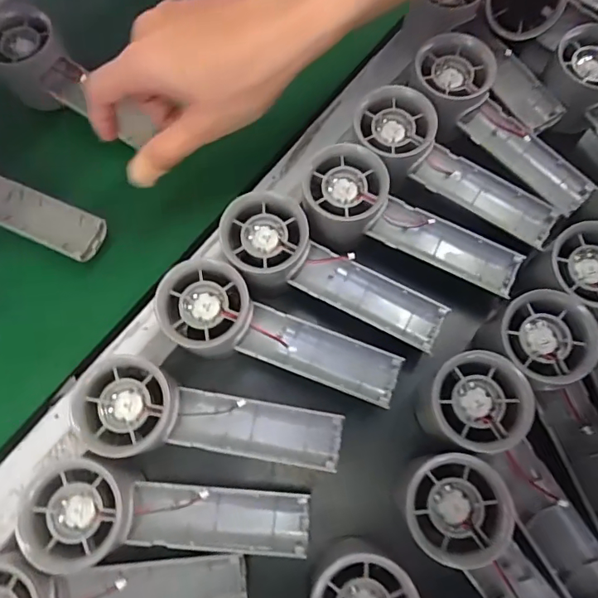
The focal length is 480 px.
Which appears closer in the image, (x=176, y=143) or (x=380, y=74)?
(x=176, y=143)

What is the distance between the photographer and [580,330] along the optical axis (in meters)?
0.291

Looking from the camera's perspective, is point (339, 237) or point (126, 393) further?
point (339, 237)

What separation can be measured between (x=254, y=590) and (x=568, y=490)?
20.1cm

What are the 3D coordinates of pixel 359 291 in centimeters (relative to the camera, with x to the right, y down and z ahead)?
(4.1, -0.5, 32.9)

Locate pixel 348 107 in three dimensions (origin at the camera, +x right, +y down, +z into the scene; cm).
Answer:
(4.1, -16.0, 39.7)

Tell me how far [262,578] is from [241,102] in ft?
0.942

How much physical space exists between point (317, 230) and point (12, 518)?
279 mm

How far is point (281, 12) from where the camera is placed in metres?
0.243

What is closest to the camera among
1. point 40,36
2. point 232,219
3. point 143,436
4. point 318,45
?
point 318,45

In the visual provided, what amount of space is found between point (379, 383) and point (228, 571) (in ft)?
0.481

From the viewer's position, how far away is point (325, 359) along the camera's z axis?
1.060ft

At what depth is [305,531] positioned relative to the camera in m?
0.284

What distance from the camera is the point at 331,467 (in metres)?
0.291

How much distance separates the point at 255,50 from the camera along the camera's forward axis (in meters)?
0.246

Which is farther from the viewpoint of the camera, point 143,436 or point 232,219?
point 232,219

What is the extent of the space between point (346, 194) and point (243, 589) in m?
0.254

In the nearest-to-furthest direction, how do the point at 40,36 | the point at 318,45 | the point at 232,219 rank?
the point at 318,45 → the point at 232,219 → the point at 40,36

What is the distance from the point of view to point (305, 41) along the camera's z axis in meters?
0.246

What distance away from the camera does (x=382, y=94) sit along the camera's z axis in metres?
0.336

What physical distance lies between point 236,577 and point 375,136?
300 millimetres

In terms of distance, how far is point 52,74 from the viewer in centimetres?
37.2

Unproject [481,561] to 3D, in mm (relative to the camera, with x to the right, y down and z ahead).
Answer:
(97, 139, 252)
